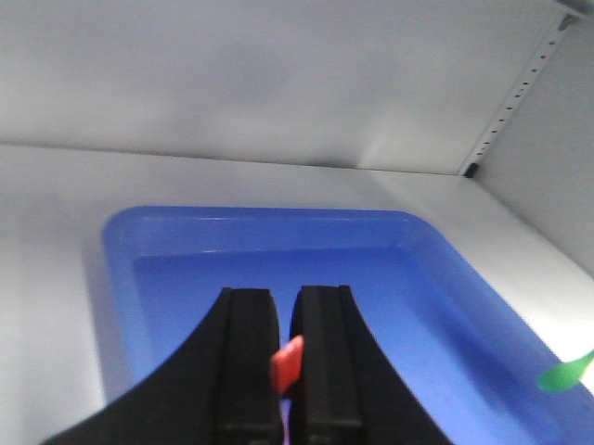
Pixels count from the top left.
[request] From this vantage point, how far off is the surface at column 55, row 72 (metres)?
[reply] 0.385 metres or so.
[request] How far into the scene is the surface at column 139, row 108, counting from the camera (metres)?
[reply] Estimated at 0.437 metres.
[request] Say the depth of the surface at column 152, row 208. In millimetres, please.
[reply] That's 341 millimetres.
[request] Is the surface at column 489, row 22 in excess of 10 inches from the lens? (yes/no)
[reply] Yes
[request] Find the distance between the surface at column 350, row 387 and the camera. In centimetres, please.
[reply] 7.6 centimetres from the camera.
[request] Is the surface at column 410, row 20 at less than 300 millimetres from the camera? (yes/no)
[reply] No
